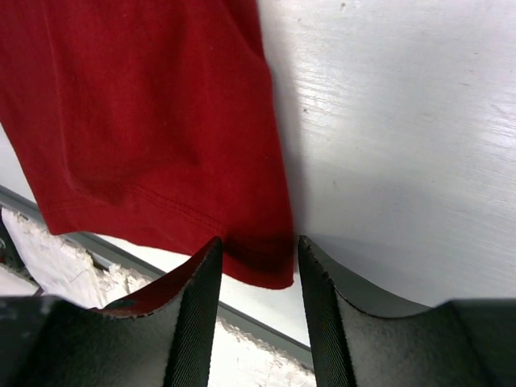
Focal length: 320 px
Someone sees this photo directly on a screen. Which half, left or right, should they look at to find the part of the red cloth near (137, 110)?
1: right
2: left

2

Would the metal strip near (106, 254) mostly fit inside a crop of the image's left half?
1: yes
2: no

1

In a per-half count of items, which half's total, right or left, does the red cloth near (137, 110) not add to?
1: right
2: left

1

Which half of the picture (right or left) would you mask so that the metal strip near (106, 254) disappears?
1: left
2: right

1

